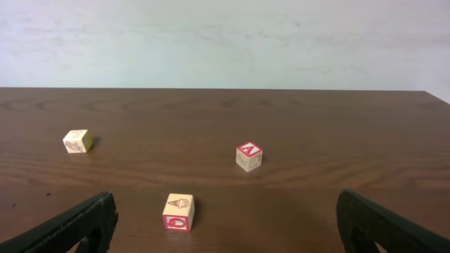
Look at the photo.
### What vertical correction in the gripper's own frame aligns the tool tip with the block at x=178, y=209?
Down: 12.3 centimetres

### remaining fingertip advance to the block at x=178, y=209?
12.3 centimetres

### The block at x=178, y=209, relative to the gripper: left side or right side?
Left

